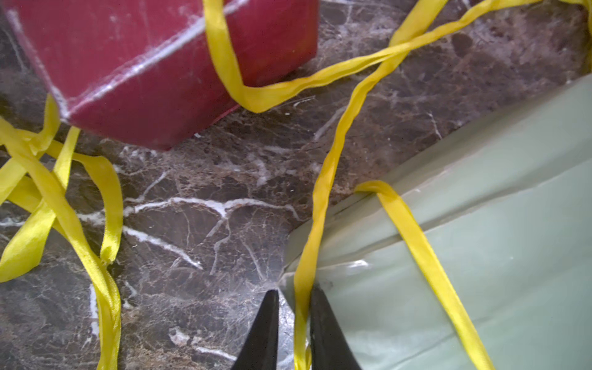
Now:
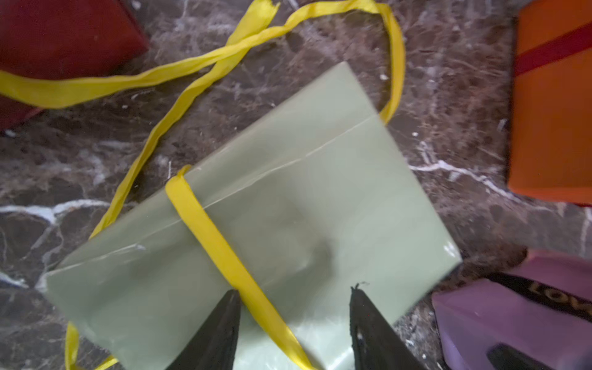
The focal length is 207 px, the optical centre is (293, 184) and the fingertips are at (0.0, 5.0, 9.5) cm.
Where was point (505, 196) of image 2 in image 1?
out of view
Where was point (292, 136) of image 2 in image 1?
[523, 161]
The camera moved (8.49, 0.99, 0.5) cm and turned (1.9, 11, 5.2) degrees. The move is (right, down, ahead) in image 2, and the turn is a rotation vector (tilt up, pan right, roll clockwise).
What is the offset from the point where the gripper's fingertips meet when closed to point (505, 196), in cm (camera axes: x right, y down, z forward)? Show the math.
In image 1: out of view, so can't triangulate
Depth by eye ≈ 20.9 cm
Right of the camera = (x - centre x) · depth / focal length = (505 - 293) · 20.9 / 207 = 21.4 cm
Down from the camera = (y - centre y) · depth / focal length = (196 - 184) · 20.9 / 207 = 1.2 cm
Offset = (right, down, depth) - fingertips = (21.4, 1.2, 20.9) - (0.0, 5.0, 9.5) = (21.4, -3.8, 11.4) cm
Would closing now pinch that exact spot? no
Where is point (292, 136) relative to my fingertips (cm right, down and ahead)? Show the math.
In image 1: (523, 161)
Lens distortion: small
With the camera's turn undone = (523, 161) rotated by (-1.9, -11, -5.2) degrees = (446, 155)
Shift in x = 446 - 292 = 154 px
Pixels from centre = 446 - 293 = 153 px
Depth = (focal length · move right - pixels from centre · move ahead) / shift = (207 · 8.49 - 153 · 0.5) / 154 = (1757.43 - 76.5) / 154 = 1680.93 / 154 = 10.9 cm
Right of the camera = (x - centre x) · depth / focal length = (292 - 293) · 10.9 / 207 = -0.1 cm
Down from the camera = (y - centre y) · depth / focal length = (136 - 184) · 10.9 / 207 = -2.5 cm
Offset = (right, down, depth) - fingertips = (-0.1, -2.5, 10.9) - (0.0, 5.0, 9.5) = (-0.1, -7.5, 1.4) cm
Would closing now pinch that exact spot? no
